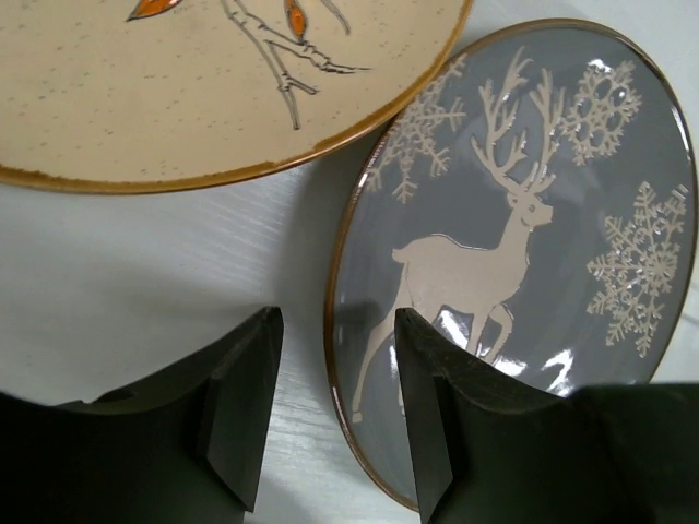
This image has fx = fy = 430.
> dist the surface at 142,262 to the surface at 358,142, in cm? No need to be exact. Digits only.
8
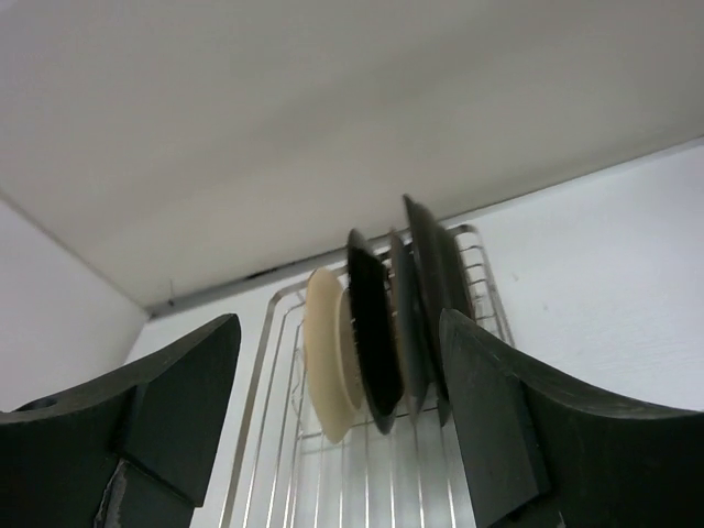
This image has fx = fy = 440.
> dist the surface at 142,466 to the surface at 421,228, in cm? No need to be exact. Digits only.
32
